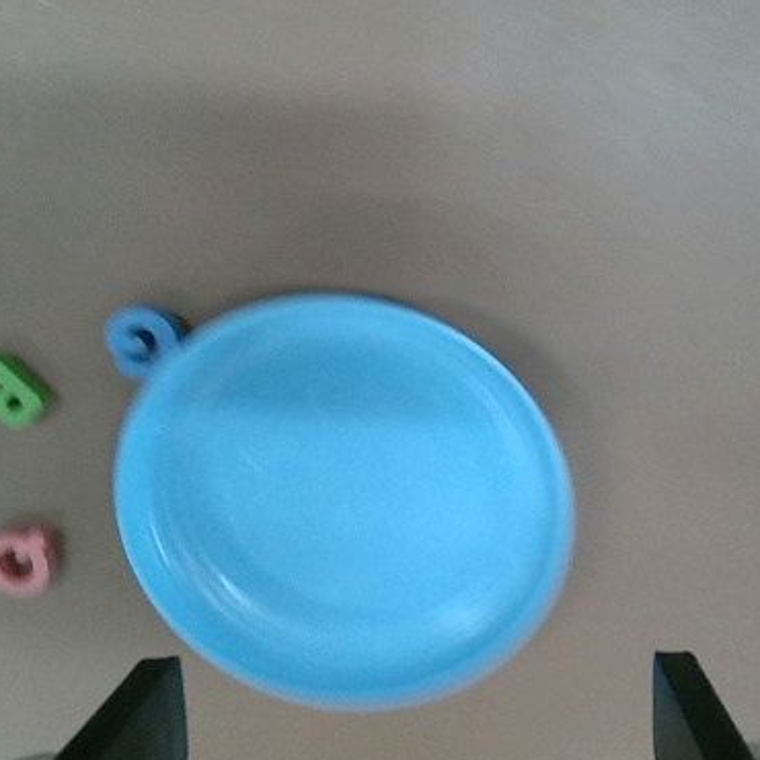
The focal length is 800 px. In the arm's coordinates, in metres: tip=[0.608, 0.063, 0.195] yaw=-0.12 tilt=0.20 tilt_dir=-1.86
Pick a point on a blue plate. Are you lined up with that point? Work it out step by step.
Blue plate: pixel (346, 508)
Spot straight below the gripper: (455, 383)
Gap right in the image ≈ -0.052 m
Gap up in the image ≈ -0.062 m
Image right, in the arm's axes = (cos(yaw), sin(yaw)) = (cos(-0.12), sin(-0.12)) = (0.993, -0.120)
Image up, in the arm's axes = (-sin(yaw), cos(yaw)) = (0.120, 0.993)
Move = gap right * image right + gap up * image up = -0.052 * (0.993, -0.120) + (-0.062) * (0.120, 0.993) = (-0.059, -0.055) m
Target = tip + move = (0.608, 0.063) + (-0.059, -0.055) = (0.549, 0.008) m
Length of the move = sqrt((-0.059)^2 + (-0.055)^2) = 0.081 m
Lined up (within 0.02 m)? 0.081 >= 0.02, so no
